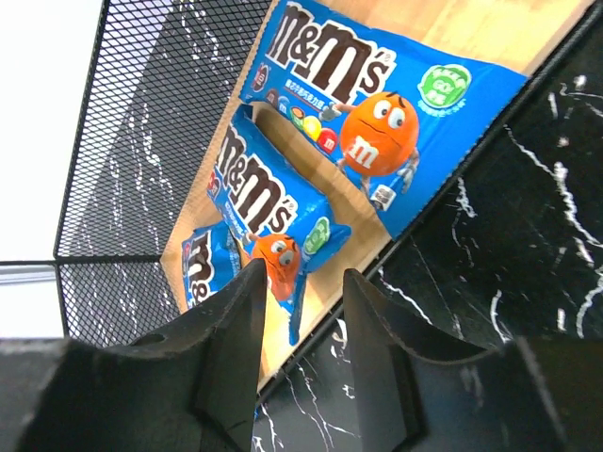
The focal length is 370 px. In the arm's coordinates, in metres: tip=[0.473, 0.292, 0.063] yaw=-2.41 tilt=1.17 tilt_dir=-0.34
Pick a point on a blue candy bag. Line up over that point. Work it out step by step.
Blue candy bag: at (210, 253)
Going straight down, the gripper lands at: (373, 273)
Offset right in the picture ≈ -0.089 m
Offset up in the picture ≈ 0.010 m
Picture right, in the arm's axes = (cos(yaw), sin(yaw)) = (cos(-2.41), sin(-2.41)) = (-0.744, -0.668)
Picture up, in the arm's axes = (-sin(yaw), cos(yaw)) = (0.668, -0.744)
Move = offset right × picture right + offset up × picture up = -0.089 × (-0.744, -0.668) + 0.010 × (0.668, -0.744) = (0.073, 0.052) m
Goal = tip + move = (0.473, 0.292) + (0.073, 0.052) = (0.546, 0.344) m
Length of the move = √(0.073² + 0.052²) = 0.090 m
Lined up before the move (within 0.02 m)? 0.090 ≥ 0.02, so no
